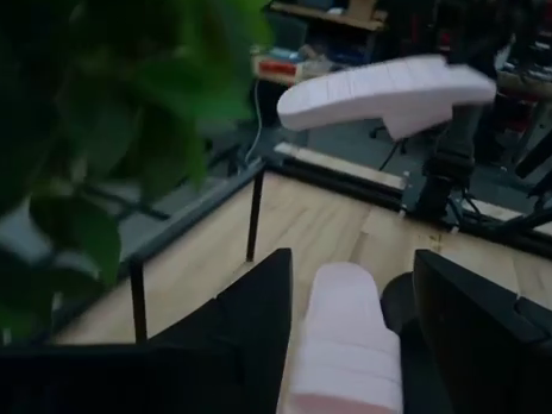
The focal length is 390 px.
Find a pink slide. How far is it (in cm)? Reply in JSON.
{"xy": [346, 367], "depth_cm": 32.2}
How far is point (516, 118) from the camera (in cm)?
339.6
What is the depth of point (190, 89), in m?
0.111
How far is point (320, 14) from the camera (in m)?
4.300
